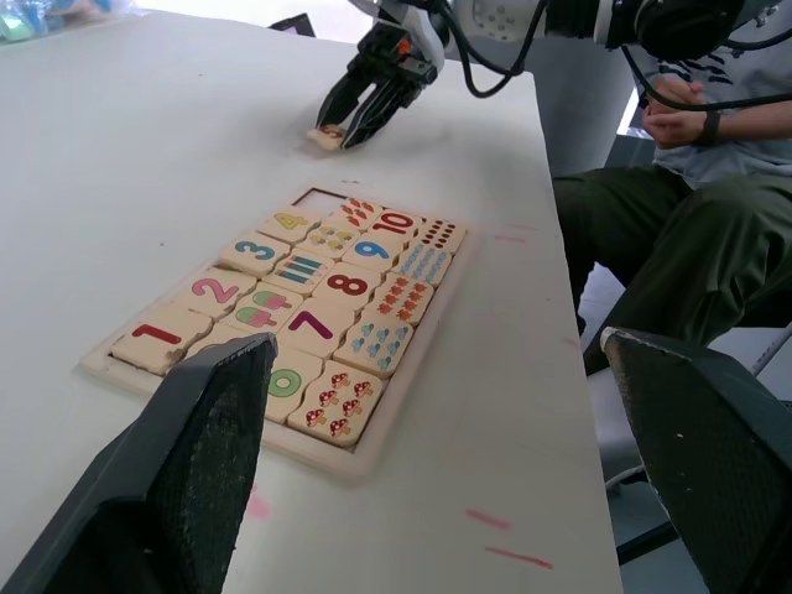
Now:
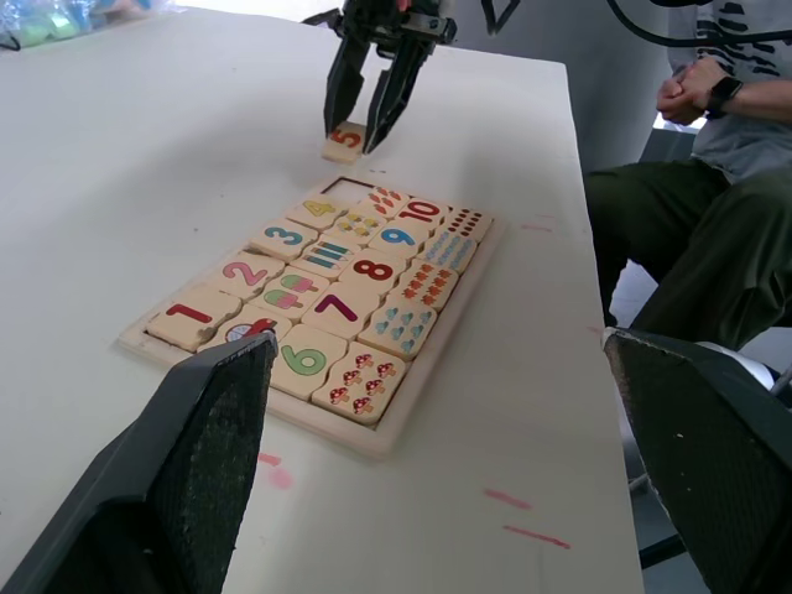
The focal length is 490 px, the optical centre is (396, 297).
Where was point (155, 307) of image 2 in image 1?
[120, 328]
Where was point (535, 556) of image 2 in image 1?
[517, 577]
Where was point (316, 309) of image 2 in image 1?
[290, 327]
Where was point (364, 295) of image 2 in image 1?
[339, 311]
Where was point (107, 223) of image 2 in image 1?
[67, 238]
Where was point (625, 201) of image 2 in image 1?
[592, 206]
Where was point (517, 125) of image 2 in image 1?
[488, 134]
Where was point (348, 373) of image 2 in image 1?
[324, 393]
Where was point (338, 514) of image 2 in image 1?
[317, 542]
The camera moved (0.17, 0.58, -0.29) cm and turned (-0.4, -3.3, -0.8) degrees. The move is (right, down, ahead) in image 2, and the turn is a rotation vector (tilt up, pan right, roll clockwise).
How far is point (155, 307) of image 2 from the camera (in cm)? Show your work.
Same point in image 1: (120, 328)
Lens distortion: small
With the camera's turn undone = (120, 328) rotated by (0.4, 3.3, 0.8) degrees = (156, 320)
Disparity in y = 320 - 307 = 13 px
Pixels from centre = 320 - 297 = 23 px
Depth = (focal length * move down - pixels from centre * move ahead) / disparity = (490 * 0.58 - 23 * (-0.29)) / 13 = (284.2 - (-6.67)) / 13 = 290.87 / 13 = 22.4 cm
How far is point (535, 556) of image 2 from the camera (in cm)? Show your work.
Same point in image 1: (517, 577)
Lens distortion: small
With the camera's turn undone = (517, 577) rotated by (0.4, 3.3, 0.8) degrees = (543, 579)
Disparity in y = 579 - 556 = 23 px
Pixels from centre = 579 - 297 = 282 px
Depth = (focal length * move down - pixels from centre * move ahead) / disparity = (490 * 0.58 - 282 * (-0.29)) / 23 = (284.2 - (-81.78)) / 23 = 365.98 / 23 = 15.9 cm
